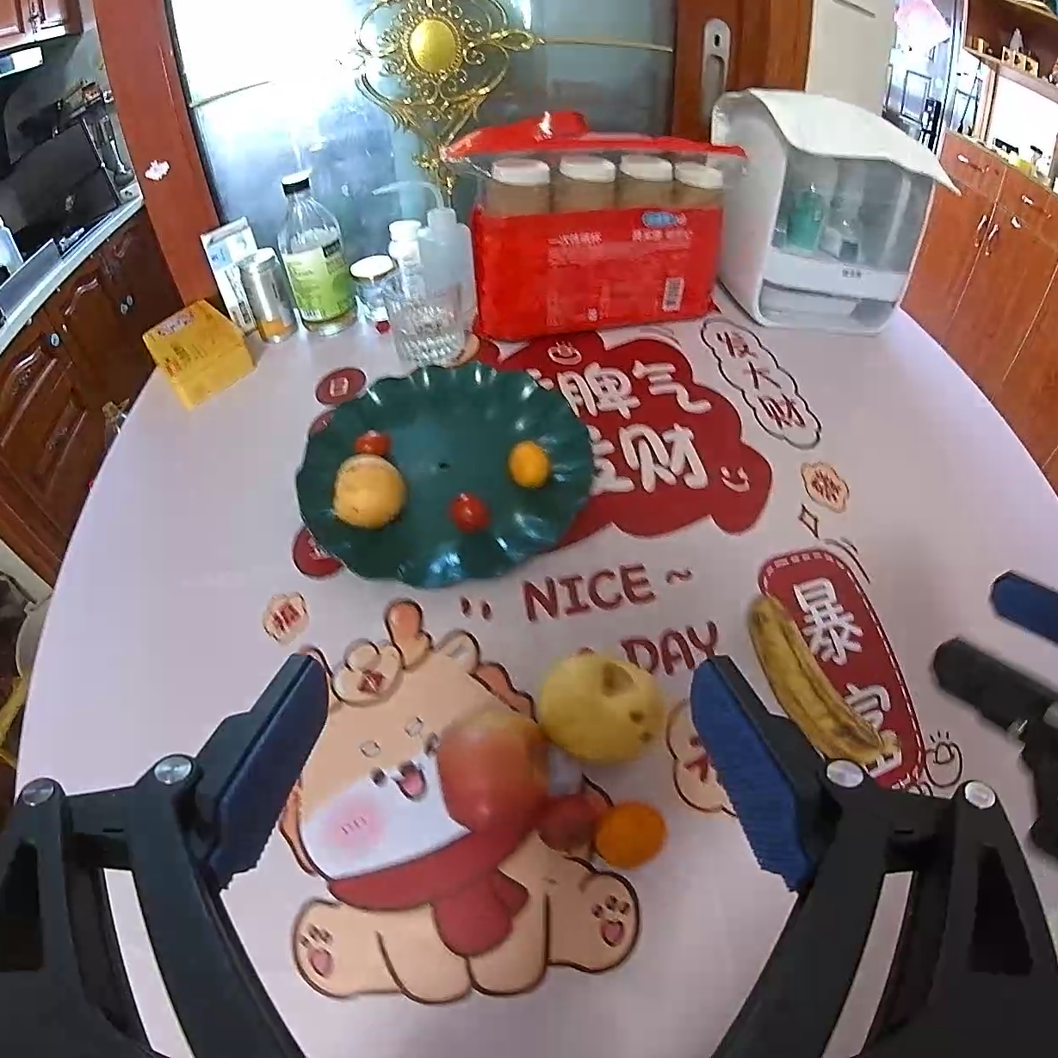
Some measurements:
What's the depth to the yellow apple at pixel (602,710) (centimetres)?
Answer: Depth: 25.9 centimeters.
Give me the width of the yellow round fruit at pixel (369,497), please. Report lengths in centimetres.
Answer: 5.4 centimeters or so.
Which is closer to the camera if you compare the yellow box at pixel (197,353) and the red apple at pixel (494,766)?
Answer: The nearer one is the red apple.
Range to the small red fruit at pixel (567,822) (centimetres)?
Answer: It's about 24.9 centimeters away.
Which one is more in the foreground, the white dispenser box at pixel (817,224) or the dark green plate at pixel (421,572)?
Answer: The dark green plate is closest.
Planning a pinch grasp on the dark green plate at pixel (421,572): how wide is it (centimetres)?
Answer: It's about 23.8 centimeters across.
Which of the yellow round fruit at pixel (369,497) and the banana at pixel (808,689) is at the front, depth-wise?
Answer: Going with the banana.
